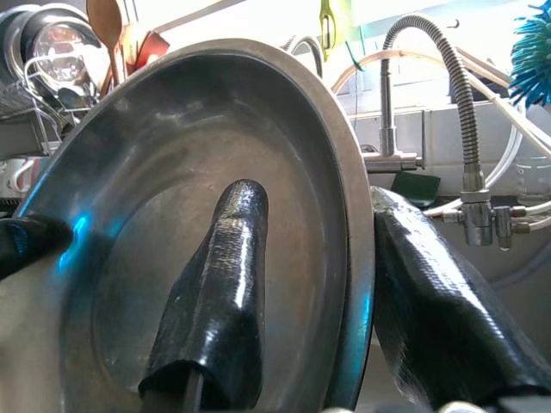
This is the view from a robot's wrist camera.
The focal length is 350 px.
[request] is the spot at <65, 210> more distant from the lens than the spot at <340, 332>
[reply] yes
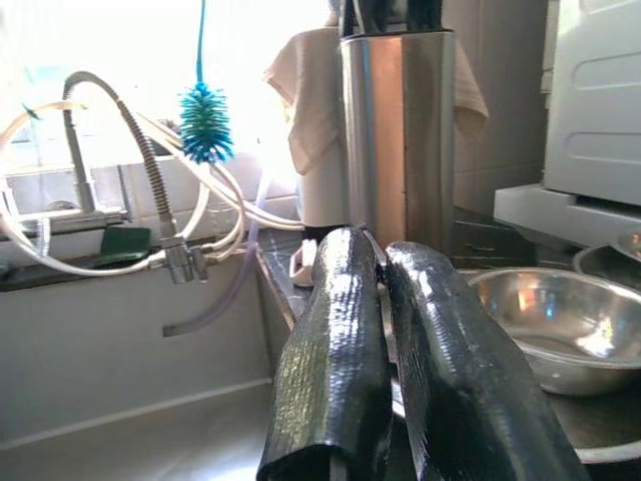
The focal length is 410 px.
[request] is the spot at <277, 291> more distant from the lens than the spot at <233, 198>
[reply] no
